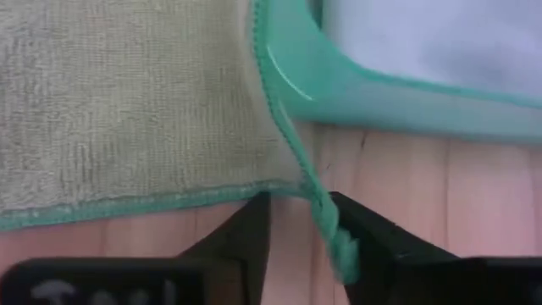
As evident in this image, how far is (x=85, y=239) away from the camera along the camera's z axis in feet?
0.291

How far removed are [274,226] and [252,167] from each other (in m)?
0.024

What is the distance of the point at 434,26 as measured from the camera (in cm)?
11.3

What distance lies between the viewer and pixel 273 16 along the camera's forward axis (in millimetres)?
104

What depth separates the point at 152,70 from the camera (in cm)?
9.7

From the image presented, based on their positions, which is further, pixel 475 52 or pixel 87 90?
pixel 475 52

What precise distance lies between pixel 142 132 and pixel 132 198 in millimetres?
23

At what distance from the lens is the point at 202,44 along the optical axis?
4.03 inches

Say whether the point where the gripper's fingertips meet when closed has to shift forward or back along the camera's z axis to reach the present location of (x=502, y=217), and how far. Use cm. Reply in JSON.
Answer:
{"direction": "forward", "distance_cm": 3.0}

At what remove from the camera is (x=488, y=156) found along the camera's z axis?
139 mm

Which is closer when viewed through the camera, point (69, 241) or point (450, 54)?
point (69, 241)

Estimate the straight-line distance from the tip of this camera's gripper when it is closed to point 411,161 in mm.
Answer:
58

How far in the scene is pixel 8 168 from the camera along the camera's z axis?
8.4 cm

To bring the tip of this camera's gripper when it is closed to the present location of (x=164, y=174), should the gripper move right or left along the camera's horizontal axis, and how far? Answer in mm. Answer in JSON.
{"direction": "left", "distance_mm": 48}

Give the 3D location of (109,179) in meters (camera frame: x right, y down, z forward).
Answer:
(-0.054, 0.008, 0.091)

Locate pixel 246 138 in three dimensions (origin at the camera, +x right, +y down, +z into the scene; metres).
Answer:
(-0.009, -0.006, 0.104)

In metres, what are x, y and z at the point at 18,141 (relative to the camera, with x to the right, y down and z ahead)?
(-0.079, -0.004, 0.085)

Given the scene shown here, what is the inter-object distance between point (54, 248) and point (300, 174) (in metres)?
0.086

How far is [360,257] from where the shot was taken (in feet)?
0.245

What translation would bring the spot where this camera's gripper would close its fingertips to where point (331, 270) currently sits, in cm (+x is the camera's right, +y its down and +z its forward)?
(1.4, 2.9, 0.2)

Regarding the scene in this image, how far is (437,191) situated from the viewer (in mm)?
129

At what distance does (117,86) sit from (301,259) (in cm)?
9.3

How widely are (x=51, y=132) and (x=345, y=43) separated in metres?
0.108

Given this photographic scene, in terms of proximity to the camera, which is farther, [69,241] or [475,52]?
[475,52]
